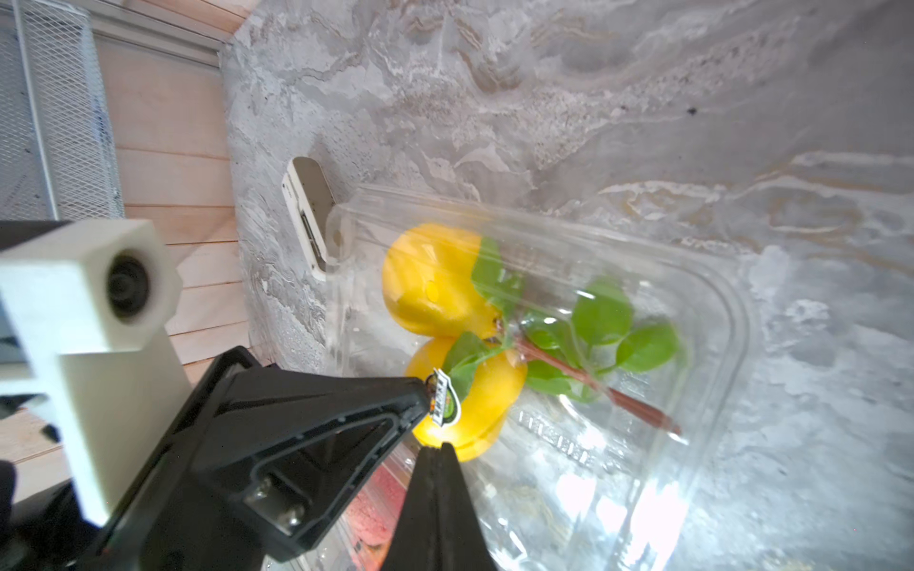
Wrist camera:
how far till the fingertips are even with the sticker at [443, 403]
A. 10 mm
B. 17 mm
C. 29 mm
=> C
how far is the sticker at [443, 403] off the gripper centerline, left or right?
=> 1 mm right
